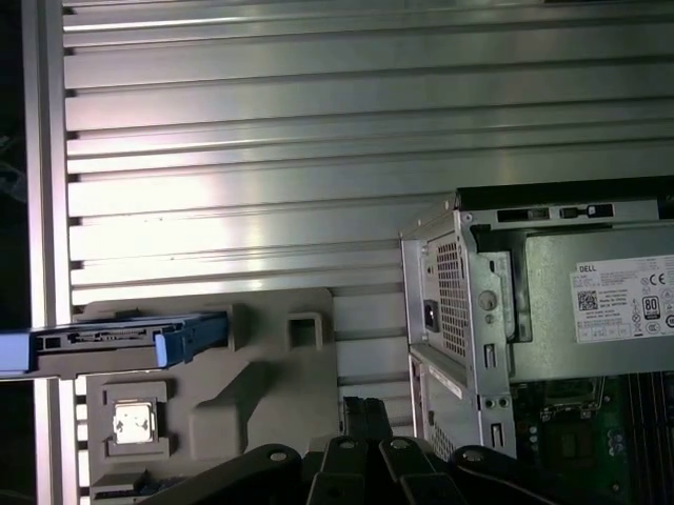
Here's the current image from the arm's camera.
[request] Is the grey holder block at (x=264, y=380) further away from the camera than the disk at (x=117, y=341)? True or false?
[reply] true
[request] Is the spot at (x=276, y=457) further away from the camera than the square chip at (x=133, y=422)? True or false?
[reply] false
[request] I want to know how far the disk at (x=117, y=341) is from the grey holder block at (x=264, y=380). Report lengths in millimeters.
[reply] My estimate is 168 millimeters.
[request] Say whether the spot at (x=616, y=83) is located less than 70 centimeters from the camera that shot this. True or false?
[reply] true
